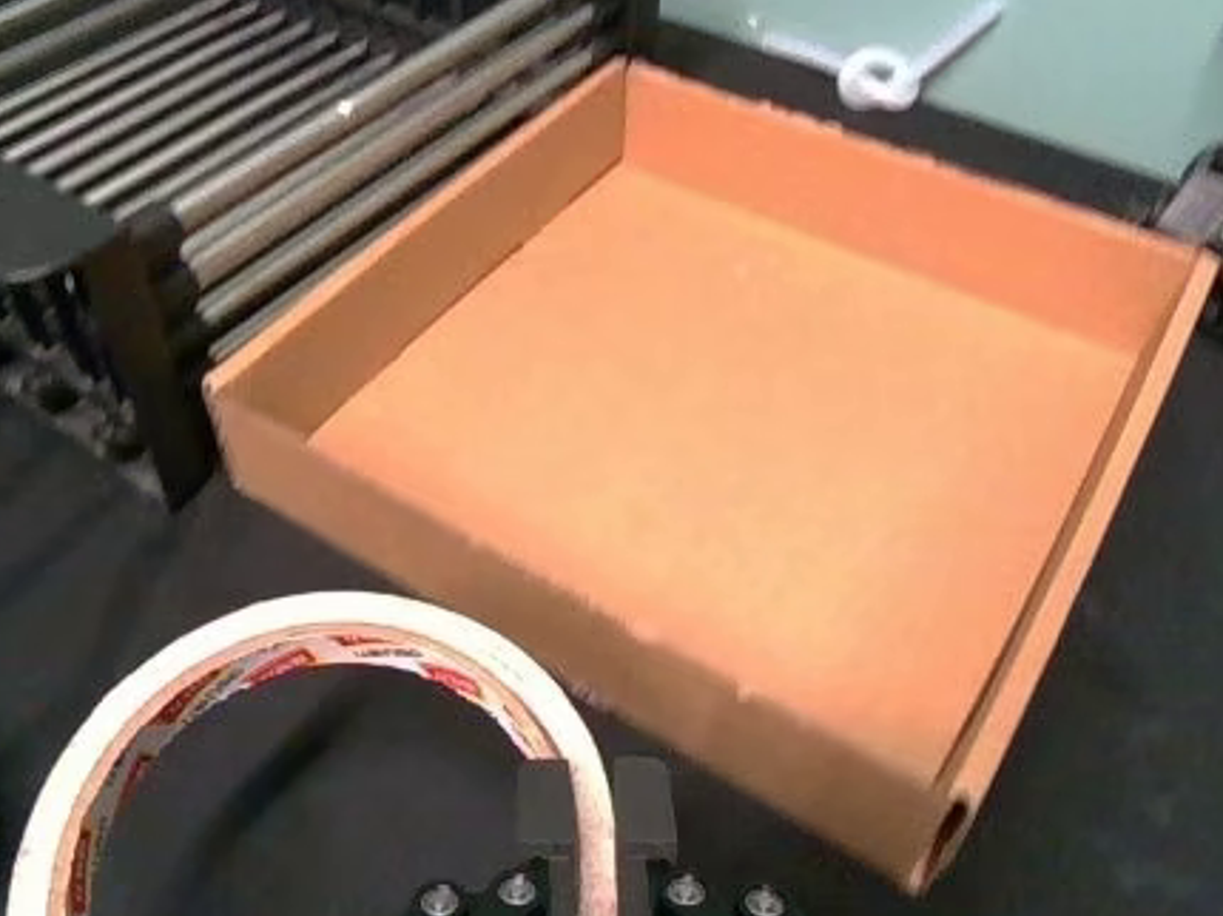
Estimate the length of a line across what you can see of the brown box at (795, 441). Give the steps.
Physical span ≈ 19.8 cm
Endpoints: (385, 236), (1077, 582)
Apparent span = √((1077 - 385)² + (582 - 236)²) = 774 px
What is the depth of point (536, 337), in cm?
34.7
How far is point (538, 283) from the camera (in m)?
0.365
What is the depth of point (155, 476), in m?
0.303
